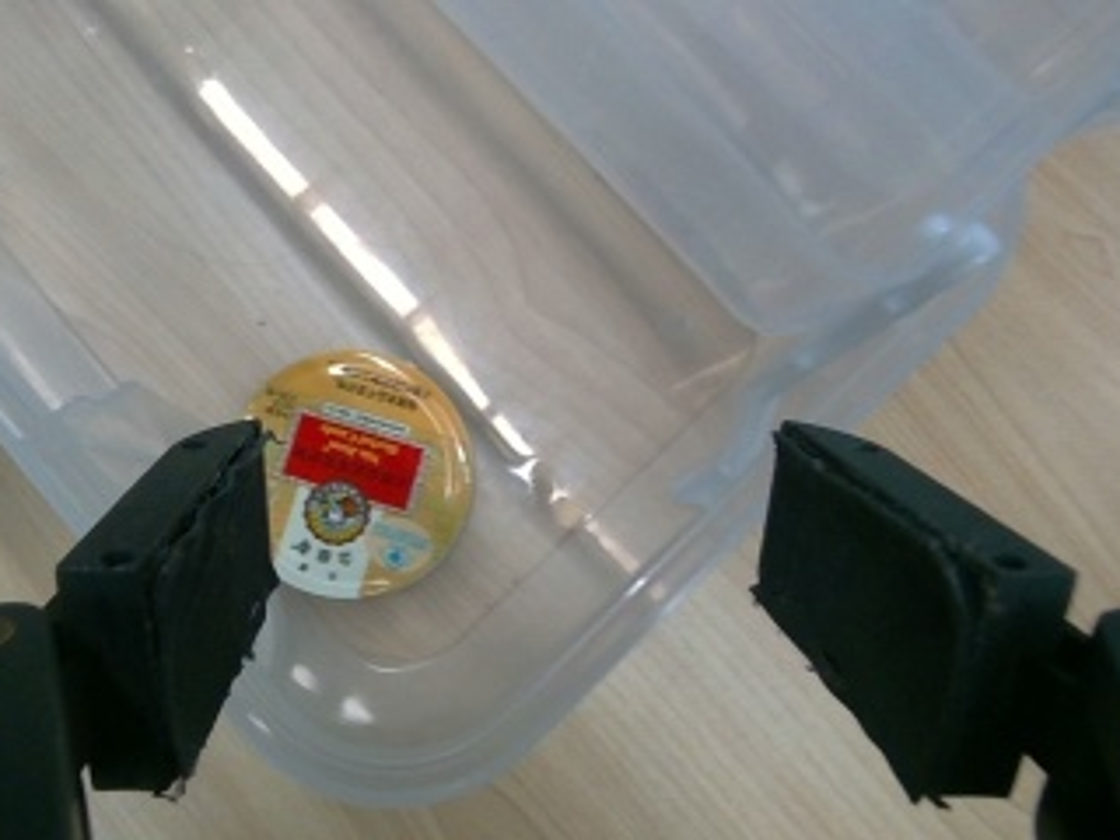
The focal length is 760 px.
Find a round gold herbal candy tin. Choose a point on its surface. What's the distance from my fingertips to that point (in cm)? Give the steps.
Where the fingertips would meet: at (510, 463), depth: about 11.2 cm
Round gold herbal candy tin: at (365, 449), depth: about 21.2 cm
Ahead = object depth - fingertip depth = 21.2 - 11.2 = 10.0 cm
Right of the fingertips: about -3.2 cm
Down from the fingertips: about 0.2 cm
Total distance = sqrt(ahead^2 + right^2 + down^2) = sqrt(10.0^2 + (-3.2)^2 + 0.2^2) = 10.5 cm
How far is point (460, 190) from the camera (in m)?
0.253
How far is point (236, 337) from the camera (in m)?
0.242
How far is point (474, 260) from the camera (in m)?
0.250
